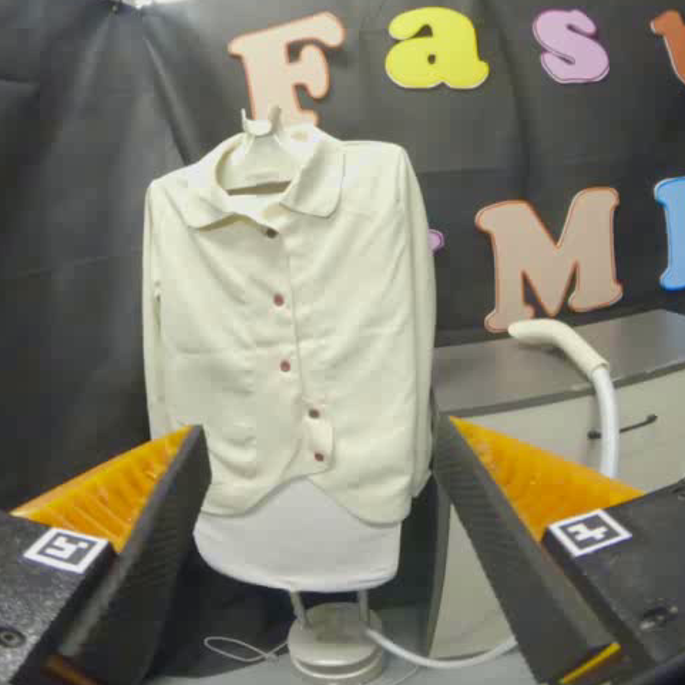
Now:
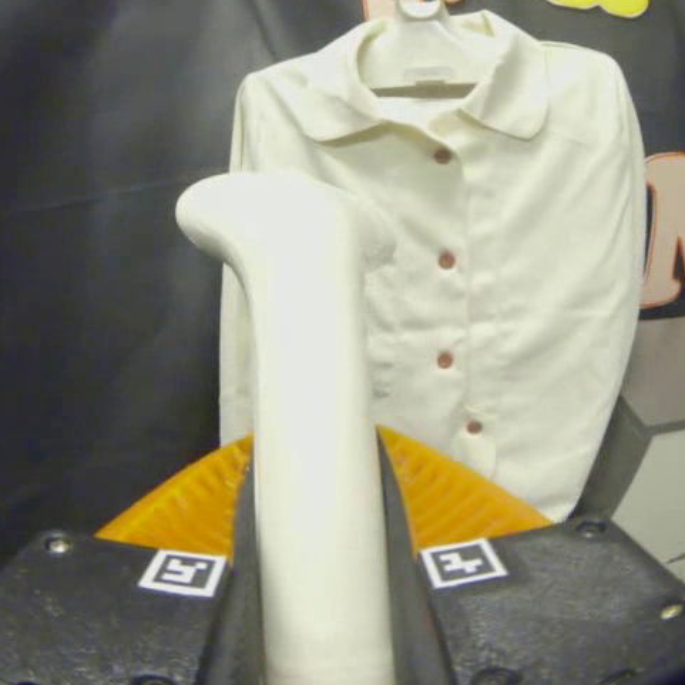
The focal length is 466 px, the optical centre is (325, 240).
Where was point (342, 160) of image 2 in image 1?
[210, 239]
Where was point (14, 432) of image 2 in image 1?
[4, 434]
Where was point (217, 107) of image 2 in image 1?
[137, 199]
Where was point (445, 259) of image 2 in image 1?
[277, 300]
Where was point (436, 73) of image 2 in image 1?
[266, 176]
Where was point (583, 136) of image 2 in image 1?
[366, 210]
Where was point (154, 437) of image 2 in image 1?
[105, 441]
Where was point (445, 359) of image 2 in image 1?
[285, 366]
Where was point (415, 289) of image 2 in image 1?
[260, 320]
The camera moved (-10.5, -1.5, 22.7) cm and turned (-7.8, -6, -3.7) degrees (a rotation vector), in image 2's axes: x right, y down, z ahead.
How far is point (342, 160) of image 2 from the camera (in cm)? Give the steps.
Match in image 1: (210, 239)
Lens distortion: too large to triangulate
Depth ~ 41.5 cm
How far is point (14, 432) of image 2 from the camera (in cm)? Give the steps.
Match in image 1: (4, 434)
Lens distortion: too large to triangulate
Depth ~ 40.5 cm
